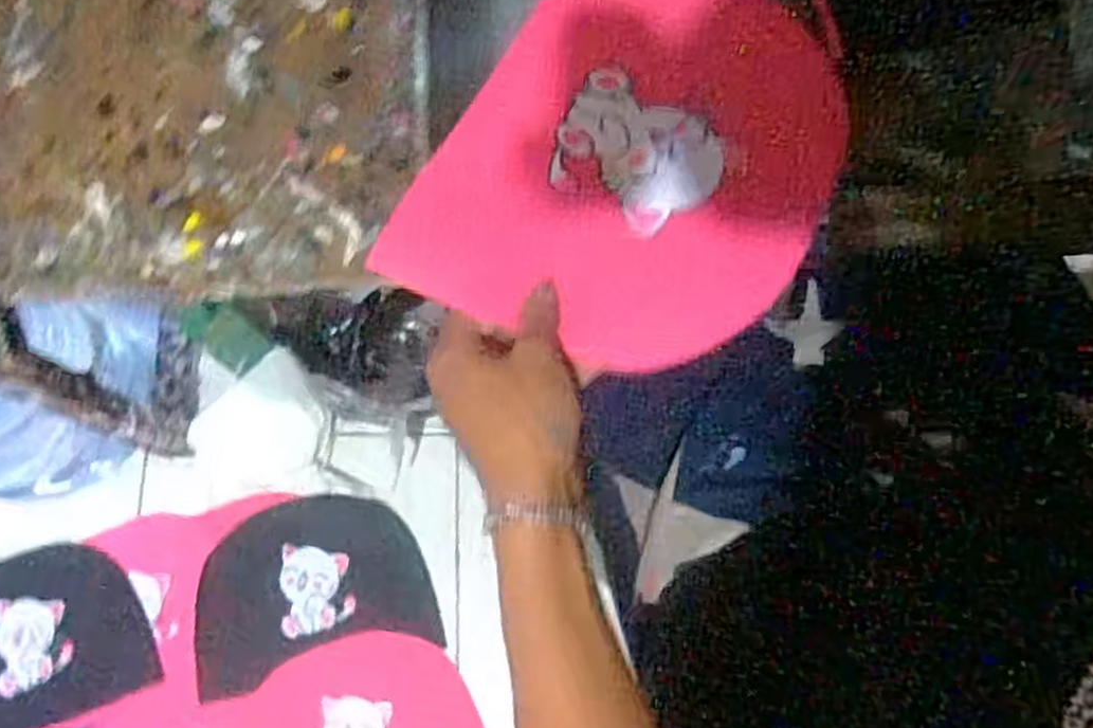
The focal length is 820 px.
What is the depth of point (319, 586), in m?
0.988
